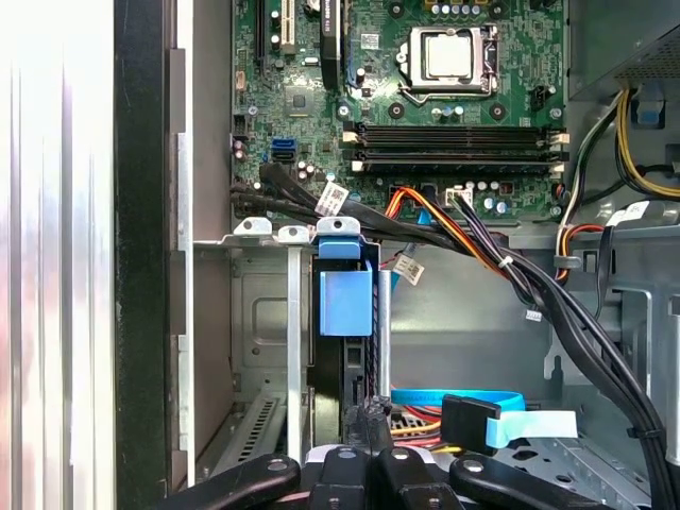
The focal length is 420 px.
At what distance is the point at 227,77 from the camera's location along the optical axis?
0.300 meters

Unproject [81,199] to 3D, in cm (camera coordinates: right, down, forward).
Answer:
(-20.3, -4.7, 32.6)

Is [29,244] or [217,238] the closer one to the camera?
[217,238]

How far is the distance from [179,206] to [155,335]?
4.8 centimetres

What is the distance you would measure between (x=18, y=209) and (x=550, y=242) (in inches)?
16.23

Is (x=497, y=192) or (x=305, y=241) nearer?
(x=305, y=241)

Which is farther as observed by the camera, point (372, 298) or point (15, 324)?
point (15, 324)

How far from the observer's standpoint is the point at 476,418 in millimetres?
129

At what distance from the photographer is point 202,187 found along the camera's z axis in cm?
24.0

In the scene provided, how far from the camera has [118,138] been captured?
0.151 metres

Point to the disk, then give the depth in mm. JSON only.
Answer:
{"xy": [346, 304], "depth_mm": 171}

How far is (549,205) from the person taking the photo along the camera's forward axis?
0.314 metres

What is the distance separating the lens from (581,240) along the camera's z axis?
0.931ft

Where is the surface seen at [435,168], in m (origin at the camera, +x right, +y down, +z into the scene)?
(0.066, -0.064, 0.293)

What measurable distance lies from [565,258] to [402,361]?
14.1cm

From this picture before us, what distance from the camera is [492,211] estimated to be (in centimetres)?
31.2

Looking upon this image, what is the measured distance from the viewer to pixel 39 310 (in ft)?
1.068

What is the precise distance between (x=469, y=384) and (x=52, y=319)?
332 millimetres
